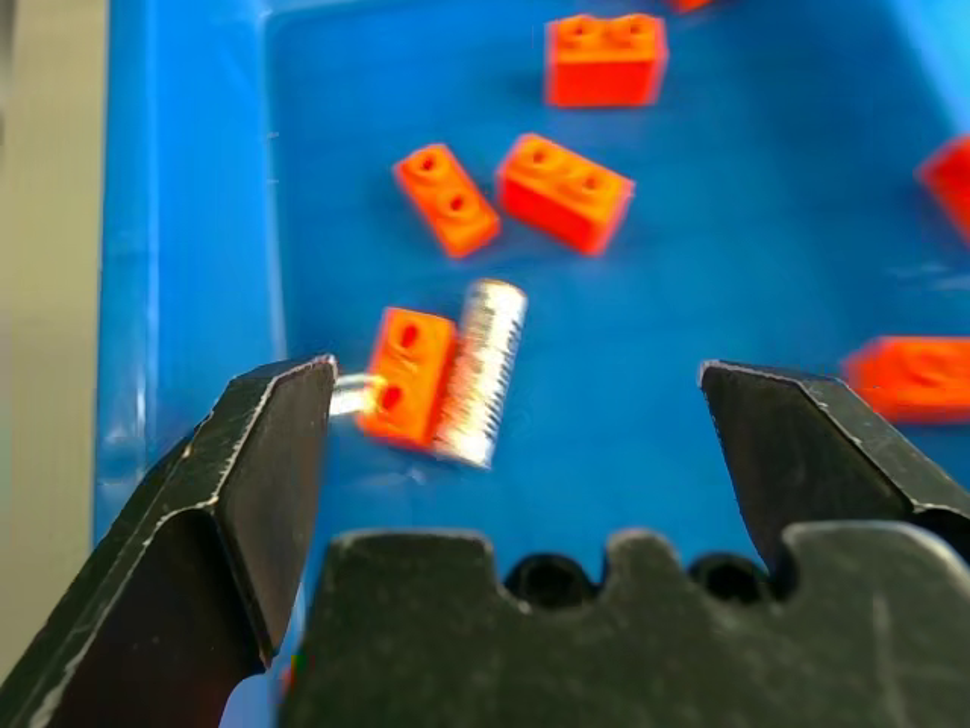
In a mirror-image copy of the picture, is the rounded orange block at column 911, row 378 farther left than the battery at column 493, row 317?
Yes
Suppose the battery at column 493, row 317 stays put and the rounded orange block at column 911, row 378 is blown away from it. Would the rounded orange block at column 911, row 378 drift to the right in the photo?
Yes
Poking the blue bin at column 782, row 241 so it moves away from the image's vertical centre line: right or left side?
Left
